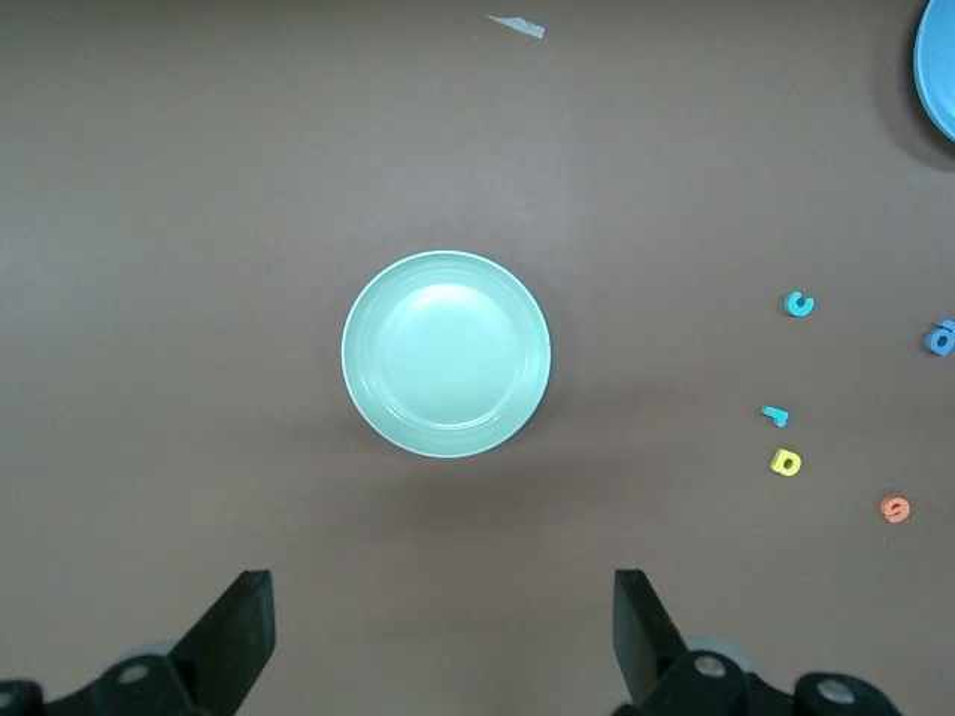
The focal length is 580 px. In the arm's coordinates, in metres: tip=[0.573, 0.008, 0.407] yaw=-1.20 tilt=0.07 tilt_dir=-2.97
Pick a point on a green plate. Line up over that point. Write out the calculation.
Green plate: at (445, 342)
Spot straight below the gripper: (477, 363)
Error right in the picture ≈ -0.030 m
Error up in the picture ≈ 0.021 m
Picture right, in the arm's axes = (cos(yaw), sin(yaw)) = (cos(-1.20), sin(-1.20)) = (0.362, -0.932)
Picture up, in the arm's axes = (-sin(yaw), cos(yaw)) = (0.932, 0.362)
Move = error right * picture right + error up * picture up = -0.030 * (0.362, -0.932) + 0.021 * (0.932, 0.362) = (0.009, 0.036) m
Goal = tip + move = (0.573, 0.008) + (0.009, 0.036) = (0.582, 0.044) m
Length of the move = sqrt(0.009^2 + 0.036^2) = 0.037 m
Lined up already (within 0.02 m)? 0.037 >= 0.02, so no
